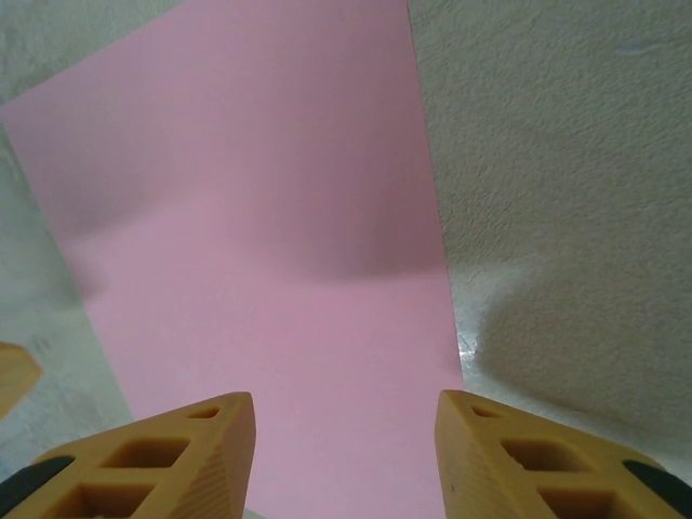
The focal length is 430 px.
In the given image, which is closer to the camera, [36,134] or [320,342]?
[320,342]

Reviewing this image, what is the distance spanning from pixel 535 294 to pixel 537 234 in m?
0.013

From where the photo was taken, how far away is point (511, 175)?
80 millimetres

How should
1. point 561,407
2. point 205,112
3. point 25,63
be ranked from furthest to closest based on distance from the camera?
point 25,63 → point 205,112 → point 561,407

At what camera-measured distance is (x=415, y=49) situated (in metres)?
0.081

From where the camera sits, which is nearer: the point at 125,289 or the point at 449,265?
the point at 449,265

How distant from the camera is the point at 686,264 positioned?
7.0 centimetres

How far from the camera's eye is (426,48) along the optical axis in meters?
0.079

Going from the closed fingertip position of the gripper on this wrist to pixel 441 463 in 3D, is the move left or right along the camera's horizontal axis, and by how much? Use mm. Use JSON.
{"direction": "right", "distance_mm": 20}

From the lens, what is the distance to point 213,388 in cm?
17.3

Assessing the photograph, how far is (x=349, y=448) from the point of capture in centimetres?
13.9

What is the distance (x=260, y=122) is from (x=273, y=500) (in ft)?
0.518

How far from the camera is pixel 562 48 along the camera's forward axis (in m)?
0.068

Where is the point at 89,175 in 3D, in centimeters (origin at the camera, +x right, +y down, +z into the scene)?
(-9.9, -3.2, 16.4)

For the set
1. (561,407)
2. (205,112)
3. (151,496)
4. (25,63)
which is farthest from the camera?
(25,63)

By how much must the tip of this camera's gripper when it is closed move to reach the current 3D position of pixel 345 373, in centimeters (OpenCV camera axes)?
(0.0, 0.1, 3.2)

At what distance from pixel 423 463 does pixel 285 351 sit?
0.053m

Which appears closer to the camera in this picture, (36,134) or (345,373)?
(345,373)

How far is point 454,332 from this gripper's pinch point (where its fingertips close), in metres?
0.031

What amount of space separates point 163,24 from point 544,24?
3.77 inches

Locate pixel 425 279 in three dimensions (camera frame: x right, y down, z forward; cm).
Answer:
(1.9, 0.5, 9.9)

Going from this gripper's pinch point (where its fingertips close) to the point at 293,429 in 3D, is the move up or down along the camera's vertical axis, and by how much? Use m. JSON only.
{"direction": "down", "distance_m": 0.028}

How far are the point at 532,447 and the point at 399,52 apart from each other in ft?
0.249

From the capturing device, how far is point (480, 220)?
8.6cm

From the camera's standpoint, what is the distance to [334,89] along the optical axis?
93 mm

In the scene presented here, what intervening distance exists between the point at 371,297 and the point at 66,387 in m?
0.274

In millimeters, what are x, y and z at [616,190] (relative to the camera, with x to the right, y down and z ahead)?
(46, -11, 71)
